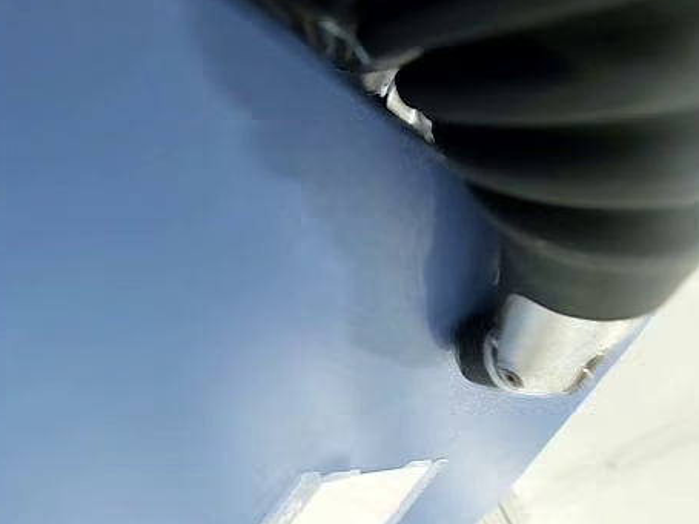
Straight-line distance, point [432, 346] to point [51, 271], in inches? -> About 3.3 inches
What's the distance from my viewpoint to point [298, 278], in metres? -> About 0.092 metres
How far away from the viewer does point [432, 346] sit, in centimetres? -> About 12.0 centimetres
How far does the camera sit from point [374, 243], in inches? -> About 3.8 inches
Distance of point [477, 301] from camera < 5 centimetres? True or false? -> False
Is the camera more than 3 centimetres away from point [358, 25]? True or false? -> True
